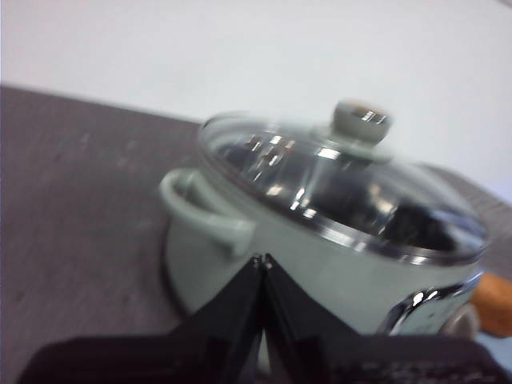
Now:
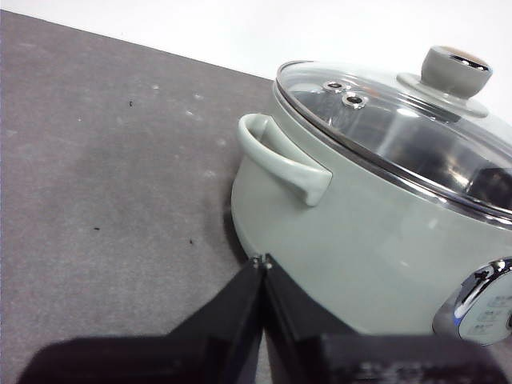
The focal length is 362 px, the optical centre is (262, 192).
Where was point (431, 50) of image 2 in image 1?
[337, 105]
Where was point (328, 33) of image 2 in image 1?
[257, 77]
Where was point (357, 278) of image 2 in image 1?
hidden
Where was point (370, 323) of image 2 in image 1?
hidden
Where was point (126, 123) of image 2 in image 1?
[52, 179]
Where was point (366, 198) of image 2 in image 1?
[288, 246]
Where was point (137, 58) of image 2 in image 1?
[64, 108]
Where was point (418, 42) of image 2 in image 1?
[340, 83]
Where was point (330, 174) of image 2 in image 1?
[253, 225]
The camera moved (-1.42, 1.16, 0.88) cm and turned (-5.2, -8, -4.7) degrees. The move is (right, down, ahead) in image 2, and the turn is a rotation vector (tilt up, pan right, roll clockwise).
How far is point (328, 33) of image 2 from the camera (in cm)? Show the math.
Same point in image 1: (257, 77)
Lens distortion: small
Corrected for the turn = (257, 77) rotated by (5.2, 8, 4.7) degrees = (320, 40)
Disparity in x = 320 - 328 = -8 px, too small to triangulate
Depth by eye ~ 76.1 cm
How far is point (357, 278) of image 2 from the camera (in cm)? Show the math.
Same point in image 1: hidden, so can't triangulate
Depth by eye ~ 21.7 cm
